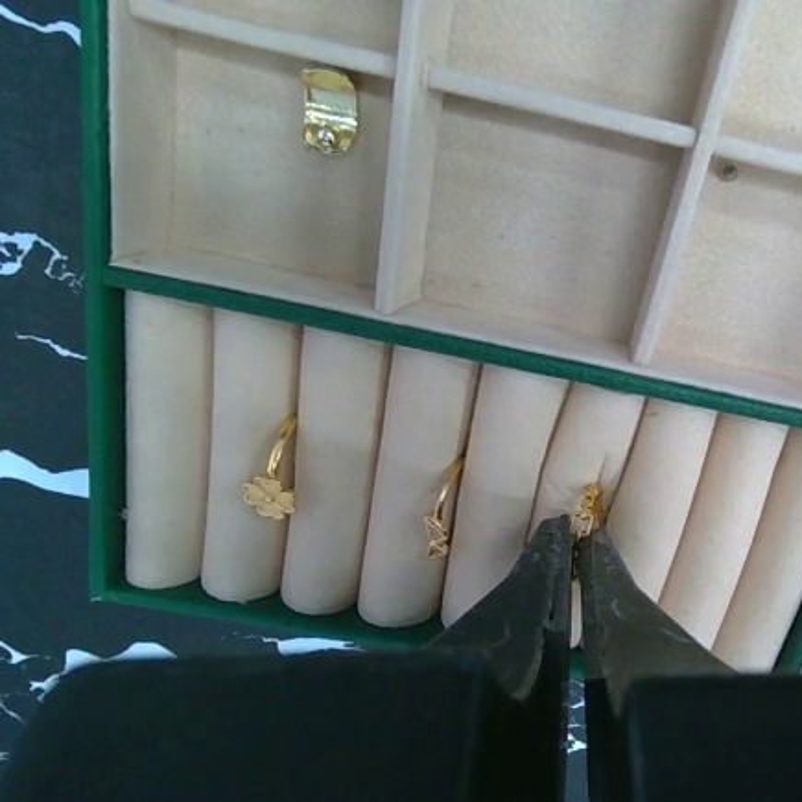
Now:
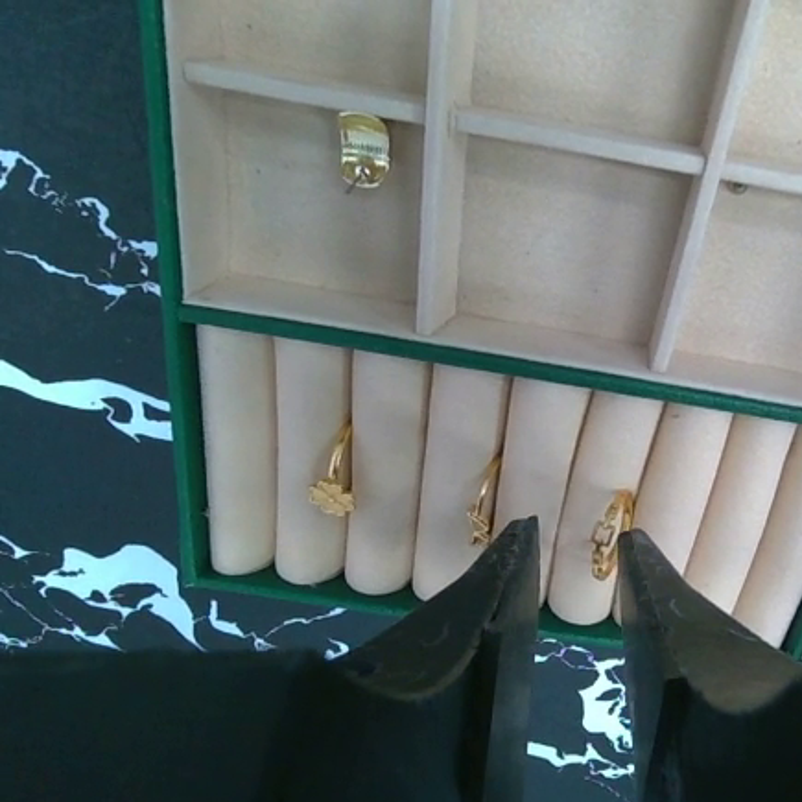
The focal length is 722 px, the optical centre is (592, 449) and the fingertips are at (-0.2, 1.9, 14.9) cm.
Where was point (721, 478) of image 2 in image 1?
[705, 486]
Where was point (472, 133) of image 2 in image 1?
[447, 92]
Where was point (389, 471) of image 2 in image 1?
[338, 469]
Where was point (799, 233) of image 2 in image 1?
[791, 227]
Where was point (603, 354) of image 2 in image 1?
[581, 346]
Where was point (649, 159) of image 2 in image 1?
[638, 128]
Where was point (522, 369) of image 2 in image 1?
[492, 355]
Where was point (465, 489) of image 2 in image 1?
[423, 492]
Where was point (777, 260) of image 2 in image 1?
[768, 255]
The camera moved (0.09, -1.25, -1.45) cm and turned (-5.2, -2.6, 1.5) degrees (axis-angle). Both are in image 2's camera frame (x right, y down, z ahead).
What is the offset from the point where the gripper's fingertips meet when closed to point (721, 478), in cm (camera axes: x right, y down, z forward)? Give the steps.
Same point in image 1: (705, 486)
Lens distortion: small
With the camera's turn undone = (705, 486) rotated by (5.2, 2.6, -1.5) degrees = (739, 417)
Parallax in y = 417 − 478 = -61 px
Pixels from centre = 417 − 449 = -32 px
Depth = (focal length × move down − pixels from centre × move ahead) ÷ parallax = (722 × (-1.25) − (-32) × (-1.45)) ÷ (-61) = (-902.5 − 46.4) ÷ (-61) = -948.9 ÷ (-61) = 15.6 cm
Right of the camera = (x − centre x) × depth ÷ focal length = (721 − 592) × 15.6 ÷ 722 = 2.8 cm
Down from the camera = (y − centre y) × depth ÷ focal length = (478 − 449) × 15.6 ÷ 722 = 0.6 cm
Offset = (right, down, depth) − fingertips = (2.8, 0.6, 15.6) − (-0.2, 1.9, 14.9) = (3.0, -1.3, 0.7) cm
Between the fingers? maybe
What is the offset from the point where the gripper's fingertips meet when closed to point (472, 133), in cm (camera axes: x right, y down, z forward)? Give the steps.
Same point in image 1: (447, 92)
Lens distortion: small
With the camera's turn undone = (447, 92) rotated by (5.2, 2.6, -1.5) degrees = (464, 14)
Parallax in y = 14 − 133 = -119 px
Pixels from centre = 14 − 449 = -435 px
Depth = (focal length × move down − pixels from centre × move ahead) ÷ parallax = (722 × (-1.25) − (-435) × (-1.45)) ÷ (-119) = (-902.5 − 630.75) ÷ (-119) = -1533.25 ÷ (-119) = 12.9 cm
Right of the camera = (x − centre x) × depth ÷ focal length = (472 − 592) × 12.9 ÷ 722 = -2.1 cm
Down from the camera = (y − centre y) × depth ÷ focal length = (133 − 449) × 12.9 ÷ 722 = -5.6 cm
Offset = (right, down, depth) − fingertips = (-2.1, -5.6, 12.9) − (-0.2, 1.9, 14.9) = (-1.9, -7.5, -2.0) cm
Between the fingers? no
